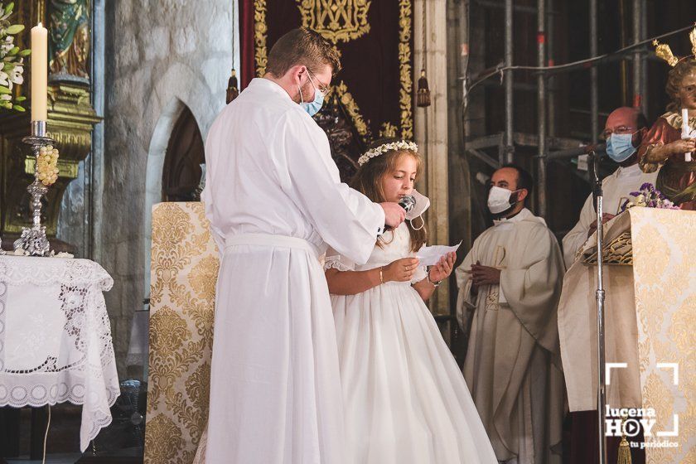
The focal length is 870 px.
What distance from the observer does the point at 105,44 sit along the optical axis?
7.61 meters

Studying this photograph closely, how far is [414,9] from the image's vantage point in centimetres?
594

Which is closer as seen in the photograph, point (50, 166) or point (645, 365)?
point (645, 365)

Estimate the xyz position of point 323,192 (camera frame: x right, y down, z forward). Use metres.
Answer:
(-0.08, -0.13, 2.79)

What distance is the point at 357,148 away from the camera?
19.1ft

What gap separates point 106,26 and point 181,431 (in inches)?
189

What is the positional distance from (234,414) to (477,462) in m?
0.93

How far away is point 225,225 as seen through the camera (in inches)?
116

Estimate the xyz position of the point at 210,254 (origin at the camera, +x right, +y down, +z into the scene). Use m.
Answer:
(-0.63, 0.10, 3.97)

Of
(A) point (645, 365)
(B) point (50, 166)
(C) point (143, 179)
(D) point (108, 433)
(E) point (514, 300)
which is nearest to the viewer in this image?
(A) point (645, 365)

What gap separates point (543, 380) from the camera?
4801 millimetres

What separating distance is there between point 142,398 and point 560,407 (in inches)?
125

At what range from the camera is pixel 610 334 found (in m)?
3.71

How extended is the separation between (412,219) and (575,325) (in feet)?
2.80

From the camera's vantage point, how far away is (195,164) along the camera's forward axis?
7301 millimetres

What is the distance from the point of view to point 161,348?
3930 mm

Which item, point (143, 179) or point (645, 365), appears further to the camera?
point (143, 179)

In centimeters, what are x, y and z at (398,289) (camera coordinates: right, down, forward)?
(21, 23, 353)

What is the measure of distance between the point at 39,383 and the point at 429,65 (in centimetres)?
346

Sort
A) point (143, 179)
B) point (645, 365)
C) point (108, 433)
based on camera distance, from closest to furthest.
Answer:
point (645, 365)
point (108, 433)
point (143, 179)

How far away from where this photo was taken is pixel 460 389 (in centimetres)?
335

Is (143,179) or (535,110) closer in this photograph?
(535,110)

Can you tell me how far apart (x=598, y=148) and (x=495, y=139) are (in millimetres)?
874
